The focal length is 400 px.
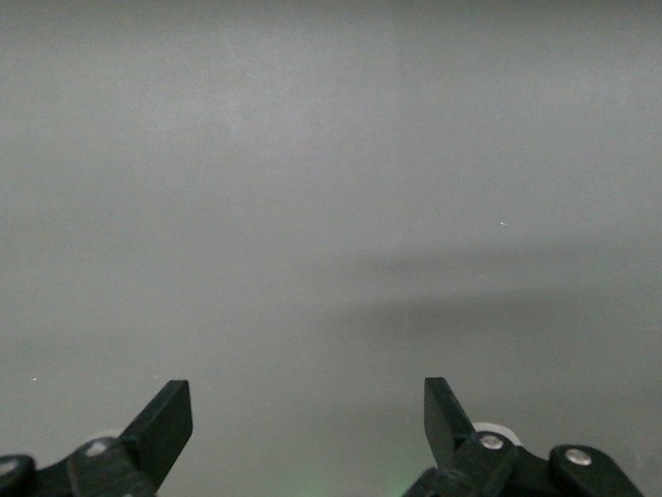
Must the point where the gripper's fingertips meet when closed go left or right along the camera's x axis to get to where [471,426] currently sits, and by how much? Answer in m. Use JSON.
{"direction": "right", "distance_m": 0.051}

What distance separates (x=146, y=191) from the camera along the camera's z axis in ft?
1.775

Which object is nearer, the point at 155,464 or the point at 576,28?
the point at 155,464

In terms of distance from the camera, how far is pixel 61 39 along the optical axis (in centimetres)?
50.1

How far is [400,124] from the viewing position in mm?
519

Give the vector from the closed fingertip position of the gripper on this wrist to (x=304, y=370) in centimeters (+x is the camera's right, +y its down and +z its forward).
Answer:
(-3.4, 11.2, 43.3)

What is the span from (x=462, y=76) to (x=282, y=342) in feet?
1.428

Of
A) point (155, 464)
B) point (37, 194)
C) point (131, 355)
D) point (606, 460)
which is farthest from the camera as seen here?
point (131, 355)

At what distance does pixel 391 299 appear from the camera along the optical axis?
1.874 feet

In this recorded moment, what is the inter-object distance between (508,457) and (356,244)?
1.508 ft

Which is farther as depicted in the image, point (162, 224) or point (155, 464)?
point (162, 224)

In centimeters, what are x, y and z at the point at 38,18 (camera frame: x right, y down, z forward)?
(-36.7, -29.1, 49.6)

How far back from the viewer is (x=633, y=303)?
569 mm

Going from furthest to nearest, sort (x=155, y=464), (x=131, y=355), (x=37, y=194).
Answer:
(x=131, y=355)
(x=37, y=194)
(x=155, y=464)

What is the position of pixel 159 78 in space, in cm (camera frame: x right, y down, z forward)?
(-22.3, -22.4, 50.9)

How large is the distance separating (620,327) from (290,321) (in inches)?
18.87

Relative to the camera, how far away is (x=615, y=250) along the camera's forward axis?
55.3cm

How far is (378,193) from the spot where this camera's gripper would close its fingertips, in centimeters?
40.6

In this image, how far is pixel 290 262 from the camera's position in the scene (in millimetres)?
561

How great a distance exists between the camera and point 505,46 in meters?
0.497

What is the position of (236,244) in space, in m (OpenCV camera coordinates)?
(-0.136, -0.011, 0.556)

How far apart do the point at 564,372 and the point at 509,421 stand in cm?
11.2

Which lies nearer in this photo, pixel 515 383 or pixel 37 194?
pixel 37 194

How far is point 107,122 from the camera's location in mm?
522

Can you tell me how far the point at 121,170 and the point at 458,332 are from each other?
0.521m

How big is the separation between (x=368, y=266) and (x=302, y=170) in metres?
0.160

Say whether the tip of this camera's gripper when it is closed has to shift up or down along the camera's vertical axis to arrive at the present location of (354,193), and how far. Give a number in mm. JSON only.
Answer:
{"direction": "up", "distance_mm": 142}
